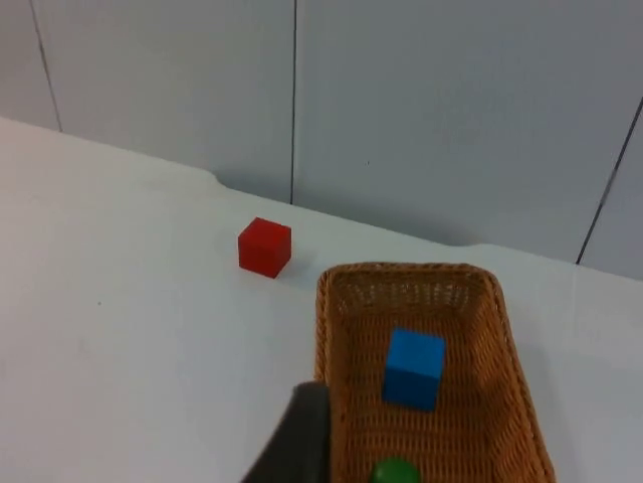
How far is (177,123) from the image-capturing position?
2.918ft

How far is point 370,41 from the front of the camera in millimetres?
699

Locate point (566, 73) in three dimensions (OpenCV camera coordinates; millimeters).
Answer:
(254, -192, 639)

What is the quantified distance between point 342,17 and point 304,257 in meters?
0.28

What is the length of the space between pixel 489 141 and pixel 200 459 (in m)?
0.47

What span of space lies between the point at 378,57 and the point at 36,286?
0.47 m

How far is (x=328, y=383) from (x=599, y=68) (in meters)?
0.42

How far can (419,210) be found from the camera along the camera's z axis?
2.691ft

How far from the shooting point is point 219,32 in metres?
0.77

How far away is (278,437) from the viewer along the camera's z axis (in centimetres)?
9.3

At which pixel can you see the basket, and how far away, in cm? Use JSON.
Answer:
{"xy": [463, 428], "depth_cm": 57.1}

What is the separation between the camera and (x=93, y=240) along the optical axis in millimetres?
777

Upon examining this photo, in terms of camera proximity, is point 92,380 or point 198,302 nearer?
point 92,380

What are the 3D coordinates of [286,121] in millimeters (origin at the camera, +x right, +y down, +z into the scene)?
(-44, -183, 813)

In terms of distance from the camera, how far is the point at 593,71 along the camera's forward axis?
0.63m

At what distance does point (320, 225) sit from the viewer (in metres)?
0.82

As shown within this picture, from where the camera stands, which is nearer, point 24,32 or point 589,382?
point 589,382

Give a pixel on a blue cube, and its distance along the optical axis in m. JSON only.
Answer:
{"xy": [412, 369], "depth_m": 0.552}

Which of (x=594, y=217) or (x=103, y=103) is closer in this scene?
(x=594, y=217)
